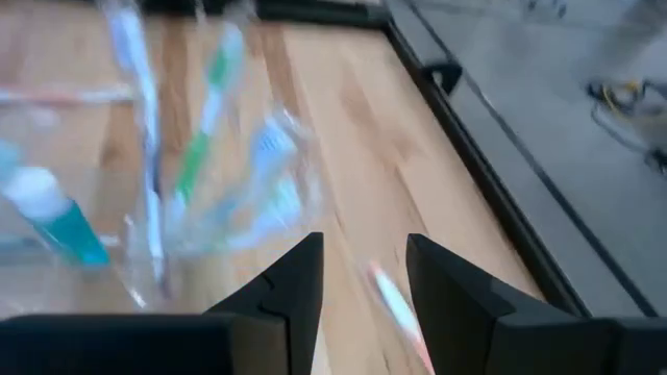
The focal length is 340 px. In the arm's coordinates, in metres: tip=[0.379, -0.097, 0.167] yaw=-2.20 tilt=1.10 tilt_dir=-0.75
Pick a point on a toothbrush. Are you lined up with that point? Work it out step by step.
Toothbrush: pixel (390, 293)
Where the gripper would land, going straight down: below the picture
Offset right in the picture ≈ 0.080 m
Offset up in the picture ≈ 0.069 m
Picture right, in the arm's axes = (cos(yaw), sin(yaw)) = (cos(-2.20), sin(-2.20)) = (-0.589, -0.808)
Picture up, in the arm's axes = (-sin(yaw), cos(yaw)) = (0.808, -0.589)
Move = offset right × picture right + offset up × picture up = 0.080 × (-0.589, -0.808) + 0.069 × (0.808, -0.589) = (0.009, -0.105) m
Target = tip + move = (0.379, -0.097) + (0.009, -0.105) = (0.388, -0.202) m
Distance to move = √(0.009² + (-0.105)²) = 0.105 m
Lined up (within 0.02 m)? 0.105 ≥ 0.02, so no
